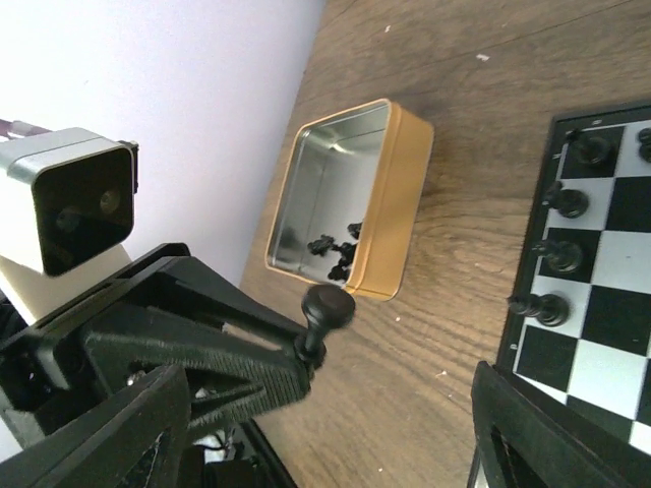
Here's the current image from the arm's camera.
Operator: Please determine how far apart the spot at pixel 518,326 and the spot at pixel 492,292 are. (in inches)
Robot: 1.7 inches.
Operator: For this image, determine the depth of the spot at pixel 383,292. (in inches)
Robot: 14.3 inches.
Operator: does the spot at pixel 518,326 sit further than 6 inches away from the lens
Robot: Yes.
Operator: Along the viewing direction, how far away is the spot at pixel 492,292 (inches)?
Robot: 11.5 inches.
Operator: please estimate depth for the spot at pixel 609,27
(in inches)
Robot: 10.4 inches.
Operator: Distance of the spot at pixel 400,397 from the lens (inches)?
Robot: 13.3 inches.
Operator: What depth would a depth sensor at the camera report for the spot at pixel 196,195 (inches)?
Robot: 26.9 inches.
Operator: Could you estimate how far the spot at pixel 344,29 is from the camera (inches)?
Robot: 23.2 inches.
